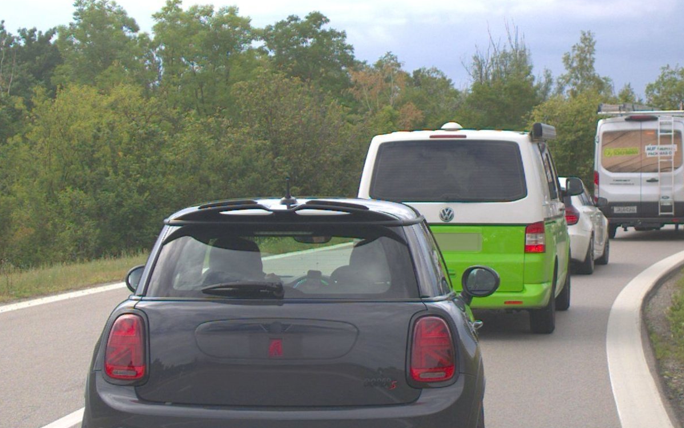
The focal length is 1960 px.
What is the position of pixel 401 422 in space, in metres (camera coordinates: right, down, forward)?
(0.23, 0.82, 7.76)

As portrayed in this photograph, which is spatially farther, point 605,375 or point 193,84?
point 193,84

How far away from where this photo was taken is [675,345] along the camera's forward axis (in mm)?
17746

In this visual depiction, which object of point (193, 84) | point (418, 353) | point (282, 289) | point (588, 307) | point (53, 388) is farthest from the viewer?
point (193, 84)

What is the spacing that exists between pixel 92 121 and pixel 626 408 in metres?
37.0

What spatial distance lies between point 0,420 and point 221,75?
4941 centimetres

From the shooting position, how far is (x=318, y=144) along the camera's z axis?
5227 centimetres

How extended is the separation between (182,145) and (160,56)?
7.20 m

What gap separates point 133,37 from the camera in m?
60.8

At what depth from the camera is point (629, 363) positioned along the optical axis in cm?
1587

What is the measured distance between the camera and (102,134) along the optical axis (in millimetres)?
47664

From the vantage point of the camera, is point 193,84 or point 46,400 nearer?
point 46,400

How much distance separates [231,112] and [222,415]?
5392 cm

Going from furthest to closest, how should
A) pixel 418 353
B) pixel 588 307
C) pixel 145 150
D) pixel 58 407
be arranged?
pixel 145 150, pixel 588 307, pixel 58 407, pixel 418 353

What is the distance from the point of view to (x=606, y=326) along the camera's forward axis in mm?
19617

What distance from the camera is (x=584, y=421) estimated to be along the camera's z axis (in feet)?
40.1

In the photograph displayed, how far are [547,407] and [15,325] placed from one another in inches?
324

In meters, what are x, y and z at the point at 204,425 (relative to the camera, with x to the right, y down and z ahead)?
(-0.55, 0.84, 7.87)

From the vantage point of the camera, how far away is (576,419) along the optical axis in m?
12.3

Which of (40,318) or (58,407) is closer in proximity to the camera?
(58,407)

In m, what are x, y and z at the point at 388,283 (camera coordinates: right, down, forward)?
(0.19, 0.28, 7.91)

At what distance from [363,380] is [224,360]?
0.57 m

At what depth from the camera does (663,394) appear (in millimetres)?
13696
